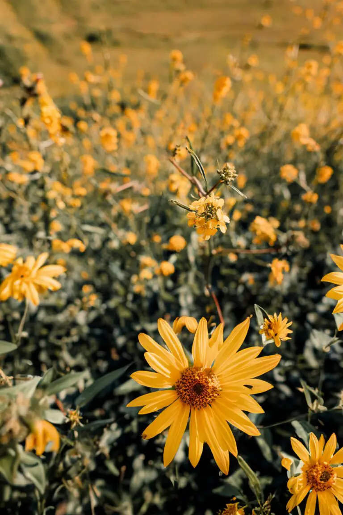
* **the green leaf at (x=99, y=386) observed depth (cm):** 19.7
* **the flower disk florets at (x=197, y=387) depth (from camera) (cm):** 17.9
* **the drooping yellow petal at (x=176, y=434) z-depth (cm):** 17.4
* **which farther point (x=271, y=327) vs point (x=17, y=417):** point (x=271, y=327)
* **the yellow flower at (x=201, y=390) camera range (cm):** 17.8
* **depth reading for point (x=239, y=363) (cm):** 17.6
